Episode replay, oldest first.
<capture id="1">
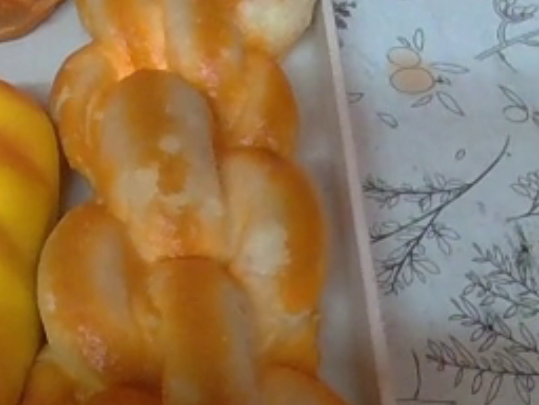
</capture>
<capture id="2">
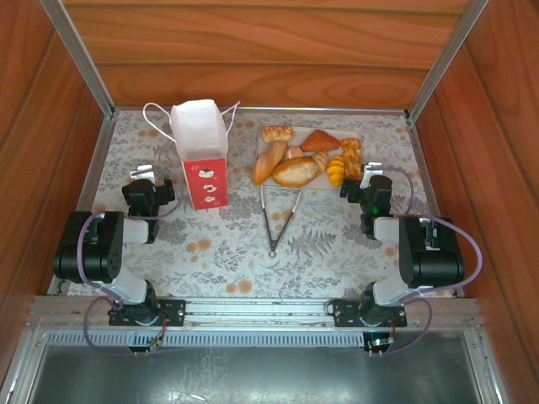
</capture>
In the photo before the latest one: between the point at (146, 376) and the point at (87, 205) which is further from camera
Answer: the point at (87, 205)
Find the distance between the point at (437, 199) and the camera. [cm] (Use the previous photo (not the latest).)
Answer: 21.8 cm
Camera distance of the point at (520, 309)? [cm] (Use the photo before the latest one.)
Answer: 19.9 cm
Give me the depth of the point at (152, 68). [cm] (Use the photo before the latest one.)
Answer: 20.8 cm
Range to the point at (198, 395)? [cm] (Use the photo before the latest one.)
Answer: 14.8 cm
